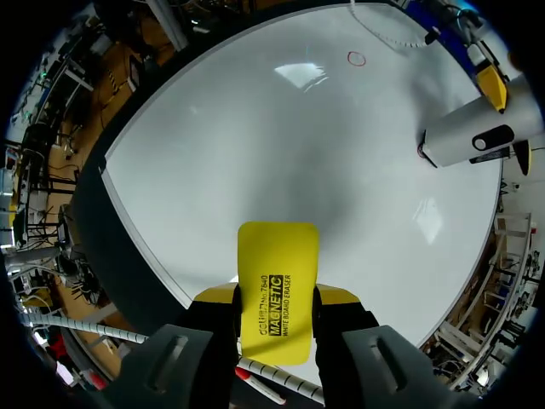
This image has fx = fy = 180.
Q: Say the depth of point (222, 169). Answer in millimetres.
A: approx. 170 millimetres
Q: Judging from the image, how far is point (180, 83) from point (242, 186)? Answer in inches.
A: approx. 6.9 inches
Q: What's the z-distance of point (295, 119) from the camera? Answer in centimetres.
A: approx. 17.1 centimetres
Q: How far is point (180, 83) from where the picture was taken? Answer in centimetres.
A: approx. 17.2 centimetres
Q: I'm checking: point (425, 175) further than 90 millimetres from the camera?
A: yes
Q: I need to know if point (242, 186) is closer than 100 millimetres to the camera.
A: no
